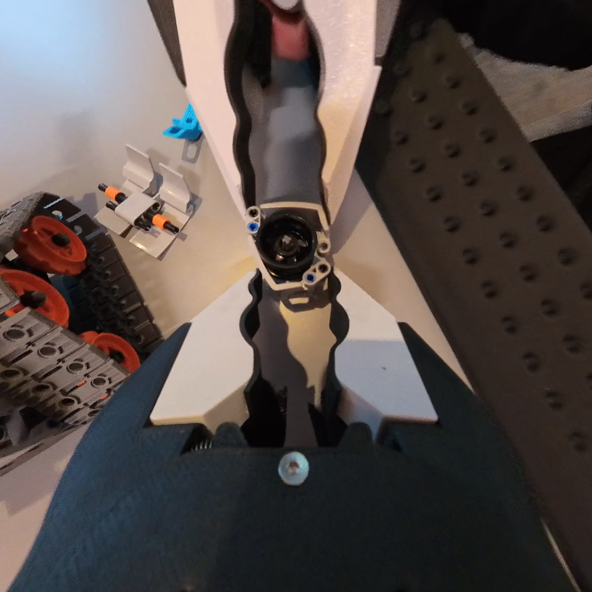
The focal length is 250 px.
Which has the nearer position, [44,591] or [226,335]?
[44,591]

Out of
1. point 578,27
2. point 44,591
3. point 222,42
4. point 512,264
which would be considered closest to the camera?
point 44,591

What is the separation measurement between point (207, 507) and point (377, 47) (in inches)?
5.62

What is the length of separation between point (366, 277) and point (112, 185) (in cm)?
19.2

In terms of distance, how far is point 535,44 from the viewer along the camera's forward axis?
188 mm

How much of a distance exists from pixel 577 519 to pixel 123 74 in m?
0.403

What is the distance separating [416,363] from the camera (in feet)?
0.250

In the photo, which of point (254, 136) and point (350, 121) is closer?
point (350, 121)

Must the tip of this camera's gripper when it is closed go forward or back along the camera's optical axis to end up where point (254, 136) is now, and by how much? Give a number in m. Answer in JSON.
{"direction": "forward", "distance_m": 0.031}

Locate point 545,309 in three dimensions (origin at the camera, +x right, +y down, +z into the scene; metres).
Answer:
(0.138, 0.007, 0.137)

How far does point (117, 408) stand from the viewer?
6.4 centimetres

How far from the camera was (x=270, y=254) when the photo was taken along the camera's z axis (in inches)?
5.02

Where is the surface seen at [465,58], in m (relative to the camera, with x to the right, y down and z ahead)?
(0.112, -0.157, 0.165)

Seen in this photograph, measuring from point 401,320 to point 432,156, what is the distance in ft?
0.342

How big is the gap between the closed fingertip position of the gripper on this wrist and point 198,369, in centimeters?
9.1

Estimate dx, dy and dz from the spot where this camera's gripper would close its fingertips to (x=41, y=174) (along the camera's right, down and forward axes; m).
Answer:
(-0.187, -0.074, 0.031)

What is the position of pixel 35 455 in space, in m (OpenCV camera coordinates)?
(-0.157, 0.097, 0.150)

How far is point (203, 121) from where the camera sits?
0.371 ft

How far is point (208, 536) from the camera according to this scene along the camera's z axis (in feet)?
0.134

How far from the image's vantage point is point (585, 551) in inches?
4.86

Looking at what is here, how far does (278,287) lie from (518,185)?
15.8 cm

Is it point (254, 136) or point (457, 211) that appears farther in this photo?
point (254, 136)

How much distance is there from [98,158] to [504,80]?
1.614m

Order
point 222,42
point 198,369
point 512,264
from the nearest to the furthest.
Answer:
point 198,369
point 222,42
point 512,264

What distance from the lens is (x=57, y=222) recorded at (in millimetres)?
152

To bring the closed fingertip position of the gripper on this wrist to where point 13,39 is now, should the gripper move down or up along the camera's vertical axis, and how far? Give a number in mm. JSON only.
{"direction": "up", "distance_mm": 195}

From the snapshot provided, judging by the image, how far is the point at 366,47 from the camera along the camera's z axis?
3.55 inches
